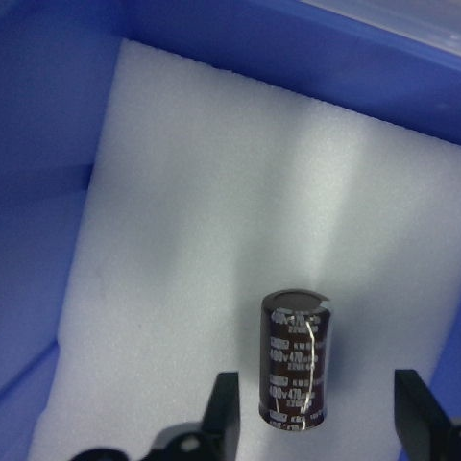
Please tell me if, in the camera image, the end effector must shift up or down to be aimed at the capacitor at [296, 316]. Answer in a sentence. As shown by the wrist cam, the gripper reaches the capacitor in aim by moving up.
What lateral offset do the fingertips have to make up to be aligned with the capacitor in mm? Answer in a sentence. The left/right displacement of the capacitor relative to the tool tip is 6 millimeters left.
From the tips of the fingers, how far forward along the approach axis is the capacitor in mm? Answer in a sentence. Depth-wise, along the approach, the capacitor lies in front of the fingers by 35 millimeters.
